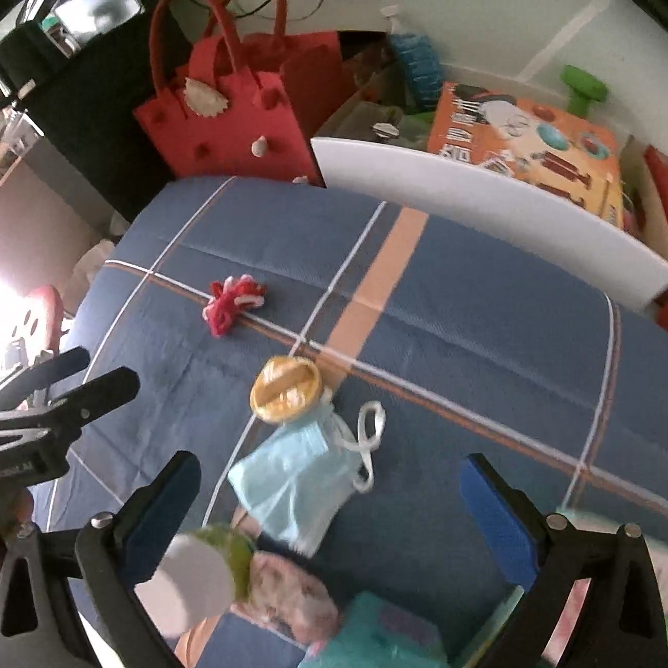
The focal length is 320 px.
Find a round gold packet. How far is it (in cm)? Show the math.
Pixel: (288, 386)
Opposite edges: (268, 422), (304, 358)
Span in the image = sqrt((304 - 268)^2 + (422 - 358)^2) = 73 px
Actual span ≈ 5.1 cm
Depth = focal length * actual span / span in the image = 320 * 5.1 / 73 = 22.4 cm
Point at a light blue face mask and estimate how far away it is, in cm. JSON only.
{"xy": [301, 474], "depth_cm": 19.1}
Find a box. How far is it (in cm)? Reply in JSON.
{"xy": [544, 147], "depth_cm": 22.5}
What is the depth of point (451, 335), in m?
0.221
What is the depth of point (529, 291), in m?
0.219
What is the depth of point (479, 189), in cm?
23.6
